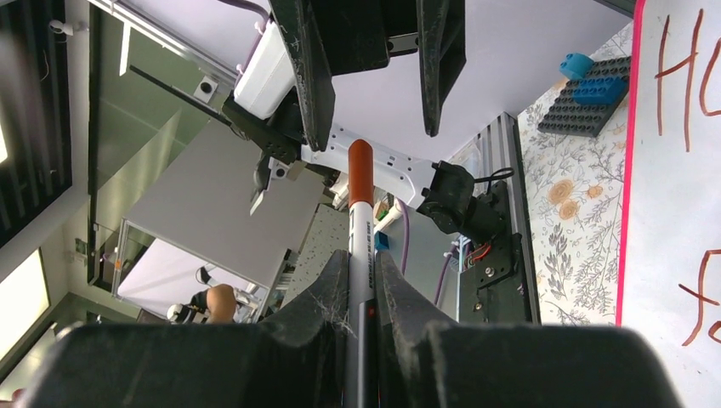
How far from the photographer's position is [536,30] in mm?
657

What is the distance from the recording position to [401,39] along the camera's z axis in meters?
0.231

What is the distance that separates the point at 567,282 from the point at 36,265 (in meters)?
5.058

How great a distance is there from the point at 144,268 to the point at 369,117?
2.768 meters

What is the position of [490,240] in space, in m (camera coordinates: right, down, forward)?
(0.201, 0.051, 0.586)

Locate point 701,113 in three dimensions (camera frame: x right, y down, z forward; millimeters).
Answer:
(180, -50, 194)

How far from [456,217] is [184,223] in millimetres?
2242

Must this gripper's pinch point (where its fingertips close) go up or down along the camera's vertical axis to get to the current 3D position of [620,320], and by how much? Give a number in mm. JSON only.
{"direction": "down", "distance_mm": 78}

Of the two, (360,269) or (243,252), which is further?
(243,252)

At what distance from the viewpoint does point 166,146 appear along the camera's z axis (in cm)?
363.7

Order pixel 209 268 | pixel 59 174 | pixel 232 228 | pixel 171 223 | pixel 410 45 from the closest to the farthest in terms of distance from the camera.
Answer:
1. pixel 410 45
2. pixel 171 223
3. pixel 232 228
4. pixel 209 268
5. pixel 59 174

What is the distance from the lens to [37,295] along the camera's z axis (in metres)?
4.004

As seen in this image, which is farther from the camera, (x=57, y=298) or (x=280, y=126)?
(x=57, y=298)

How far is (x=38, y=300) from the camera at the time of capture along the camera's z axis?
4055 millimetres

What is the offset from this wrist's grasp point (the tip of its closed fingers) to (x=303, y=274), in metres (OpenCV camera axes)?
(-0.423, 0.440, 2.408)

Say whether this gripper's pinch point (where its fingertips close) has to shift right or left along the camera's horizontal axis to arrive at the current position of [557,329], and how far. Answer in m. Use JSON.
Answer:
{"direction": "right", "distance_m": 0.018}

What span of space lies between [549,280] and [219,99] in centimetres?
73.9

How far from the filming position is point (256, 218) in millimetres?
2611

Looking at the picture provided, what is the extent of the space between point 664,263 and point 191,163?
271.1 centimetres

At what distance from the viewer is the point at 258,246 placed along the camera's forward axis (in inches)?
100.28

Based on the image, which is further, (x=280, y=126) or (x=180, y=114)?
(x=180, y=114)

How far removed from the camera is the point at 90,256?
172.25 inches

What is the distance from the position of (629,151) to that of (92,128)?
14.699 feet

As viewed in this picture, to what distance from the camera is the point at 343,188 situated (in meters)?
1.606

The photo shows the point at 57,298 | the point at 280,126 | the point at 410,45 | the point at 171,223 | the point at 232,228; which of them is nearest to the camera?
the point at 410,45

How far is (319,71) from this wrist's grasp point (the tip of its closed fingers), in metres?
0.106

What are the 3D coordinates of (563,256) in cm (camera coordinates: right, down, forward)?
(25.1, 6.1, 46.0)
